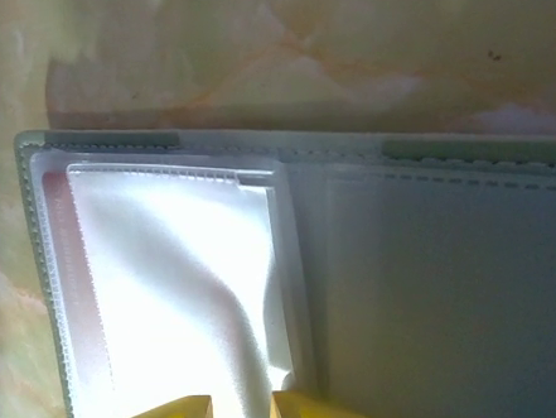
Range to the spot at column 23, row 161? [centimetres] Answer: 13.7 cm.
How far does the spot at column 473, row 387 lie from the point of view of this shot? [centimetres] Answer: 7.5 cm.
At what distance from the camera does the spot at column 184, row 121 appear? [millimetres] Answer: 98 mm.
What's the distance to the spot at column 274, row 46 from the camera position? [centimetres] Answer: 8.3 cm.
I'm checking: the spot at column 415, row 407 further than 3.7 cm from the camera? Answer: Yes.
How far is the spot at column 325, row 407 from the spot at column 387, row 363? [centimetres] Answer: 1.3 cm.
